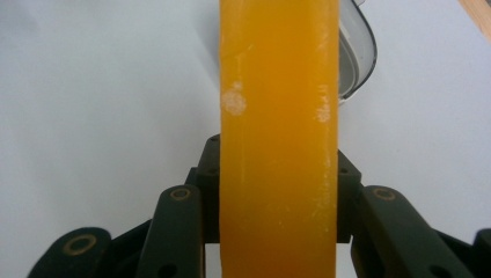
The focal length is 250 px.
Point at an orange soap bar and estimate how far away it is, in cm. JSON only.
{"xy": [278, 33], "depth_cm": 6.6}
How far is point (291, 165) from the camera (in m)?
0.07
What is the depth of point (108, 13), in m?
0.22
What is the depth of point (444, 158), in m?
0.22
